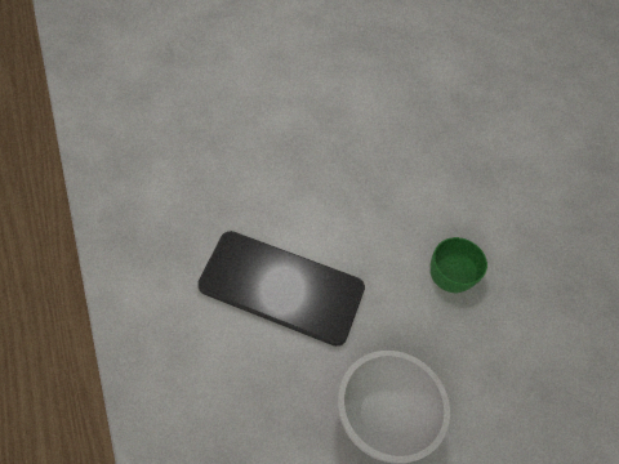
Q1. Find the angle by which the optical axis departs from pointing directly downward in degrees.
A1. Approx. 30 degrees

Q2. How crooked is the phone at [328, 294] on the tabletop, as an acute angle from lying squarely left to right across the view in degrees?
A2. Approx. 20 degrees

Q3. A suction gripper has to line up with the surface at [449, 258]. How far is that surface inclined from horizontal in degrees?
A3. Approx. 1 degree

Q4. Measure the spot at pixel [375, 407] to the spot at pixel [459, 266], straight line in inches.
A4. Approx. 6.3 in

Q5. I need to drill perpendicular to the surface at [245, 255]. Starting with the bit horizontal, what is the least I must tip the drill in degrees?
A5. Approx. 90 degrees

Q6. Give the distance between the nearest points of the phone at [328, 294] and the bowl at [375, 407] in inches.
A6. Approx. 1.3 in

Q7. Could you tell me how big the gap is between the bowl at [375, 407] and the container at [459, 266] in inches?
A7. Approx. 3.4 in

